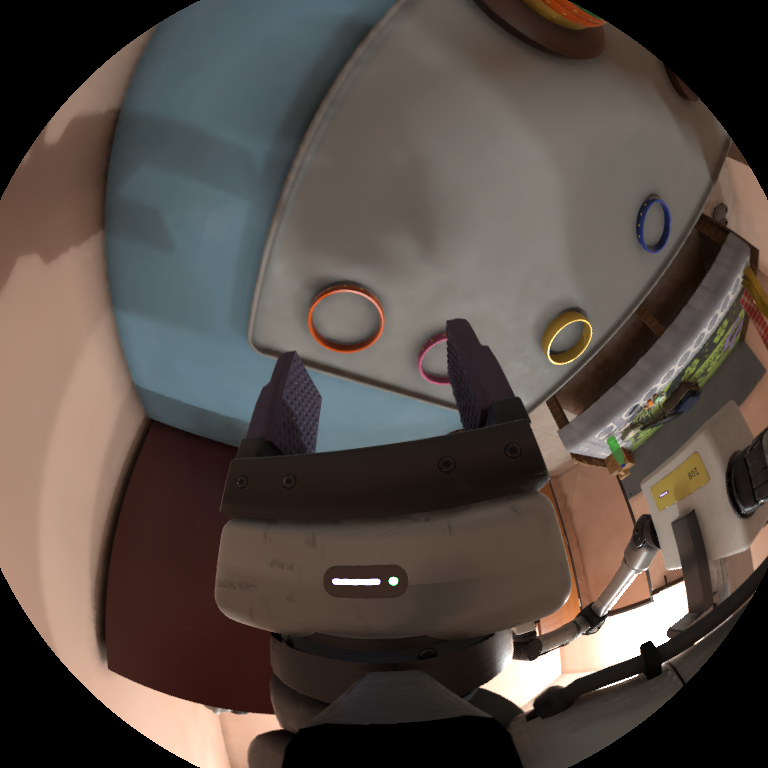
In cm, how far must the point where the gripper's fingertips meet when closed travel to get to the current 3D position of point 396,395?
14.9

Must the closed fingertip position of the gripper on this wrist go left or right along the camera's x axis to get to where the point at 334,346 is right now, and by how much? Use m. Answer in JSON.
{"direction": "left", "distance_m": 0.037}

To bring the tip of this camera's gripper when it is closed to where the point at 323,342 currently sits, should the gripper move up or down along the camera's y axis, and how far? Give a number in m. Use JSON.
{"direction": "up", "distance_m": 0.023}

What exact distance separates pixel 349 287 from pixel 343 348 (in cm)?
5.7

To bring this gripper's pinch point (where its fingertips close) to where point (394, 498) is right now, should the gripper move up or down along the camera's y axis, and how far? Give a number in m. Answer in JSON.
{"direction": "down", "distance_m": 0.038}

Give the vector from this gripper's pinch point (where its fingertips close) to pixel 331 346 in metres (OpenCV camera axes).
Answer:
(-0.039, -0.020, 0.077)

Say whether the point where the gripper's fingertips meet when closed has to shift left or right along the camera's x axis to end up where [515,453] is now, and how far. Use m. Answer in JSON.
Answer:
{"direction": "right", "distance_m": 0.037}

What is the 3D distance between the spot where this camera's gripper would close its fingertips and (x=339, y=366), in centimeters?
10.9

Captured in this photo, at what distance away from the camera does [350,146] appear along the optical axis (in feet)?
0.342

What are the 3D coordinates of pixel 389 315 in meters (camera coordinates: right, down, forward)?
(0.004, -0.054, 0.197)

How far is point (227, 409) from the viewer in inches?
11.03

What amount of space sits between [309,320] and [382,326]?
56mm

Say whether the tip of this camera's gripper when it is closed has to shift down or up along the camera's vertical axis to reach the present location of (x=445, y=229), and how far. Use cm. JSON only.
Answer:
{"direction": "up", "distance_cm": 9.3}

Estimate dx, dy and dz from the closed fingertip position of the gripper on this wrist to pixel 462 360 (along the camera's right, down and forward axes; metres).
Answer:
(0.034, 0.002, -0.036)

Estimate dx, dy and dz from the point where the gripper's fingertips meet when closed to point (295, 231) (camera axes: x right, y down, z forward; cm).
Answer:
(-5.5, -9.0, 1.1)

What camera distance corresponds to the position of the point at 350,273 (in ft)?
0.555

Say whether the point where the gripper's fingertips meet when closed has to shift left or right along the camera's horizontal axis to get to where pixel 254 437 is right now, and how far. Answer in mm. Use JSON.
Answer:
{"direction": "left", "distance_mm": 44}

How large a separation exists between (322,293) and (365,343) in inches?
2.24

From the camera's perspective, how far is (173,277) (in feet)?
0.499

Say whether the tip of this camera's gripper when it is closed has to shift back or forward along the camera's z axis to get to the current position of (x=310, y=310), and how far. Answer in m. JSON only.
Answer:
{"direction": "forward", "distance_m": 0.048}
